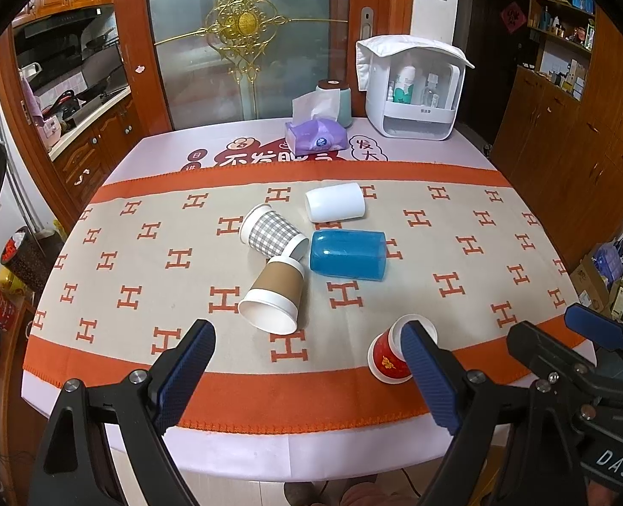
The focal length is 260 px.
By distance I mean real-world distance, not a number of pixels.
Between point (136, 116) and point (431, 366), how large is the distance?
7.993ft

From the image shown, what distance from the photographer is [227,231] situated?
0.45m

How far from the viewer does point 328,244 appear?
360mm

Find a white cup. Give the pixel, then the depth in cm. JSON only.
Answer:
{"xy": [335, 202], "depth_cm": 42.9}

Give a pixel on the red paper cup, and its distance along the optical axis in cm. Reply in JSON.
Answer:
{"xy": [390, 355], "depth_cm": 25.6}

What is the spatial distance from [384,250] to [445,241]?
170 mm

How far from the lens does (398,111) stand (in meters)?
0.60

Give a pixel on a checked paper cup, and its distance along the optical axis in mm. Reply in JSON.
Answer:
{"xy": [273, 236], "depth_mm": 366}

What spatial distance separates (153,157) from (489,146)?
10.251ft

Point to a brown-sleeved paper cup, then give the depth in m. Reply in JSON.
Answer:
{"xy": [275, 296], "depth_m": 0.299}

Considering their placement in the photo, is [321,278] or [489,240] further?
[489,240]

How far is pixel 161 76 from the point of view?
1.985ft

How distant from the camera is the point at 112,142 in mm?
1329

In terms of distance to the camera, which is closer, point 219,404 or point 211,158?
point 219,404

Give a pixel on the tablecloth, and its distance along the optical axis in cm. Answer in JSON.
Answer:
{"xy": [465, 245], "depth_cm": 43.3}

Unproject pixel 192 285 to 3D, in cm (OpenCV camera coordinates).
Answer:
(-18.4, 5.1, 37.5)

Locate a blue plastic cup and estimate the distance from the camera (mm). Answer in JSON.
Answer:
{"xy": [348, 255], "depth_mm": 356}

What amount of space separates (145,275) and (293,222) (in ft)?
0.92

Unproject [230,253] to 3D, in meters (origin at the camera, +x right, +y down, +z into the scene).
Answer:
(-0.132, 0.000, 0.417)

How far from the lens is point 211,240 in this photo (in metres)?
0.43

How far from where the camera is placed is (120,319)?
32.9cm

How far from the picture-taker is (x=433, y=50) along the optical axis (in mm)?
468

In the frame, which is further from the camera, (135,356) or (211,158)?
(211,158)
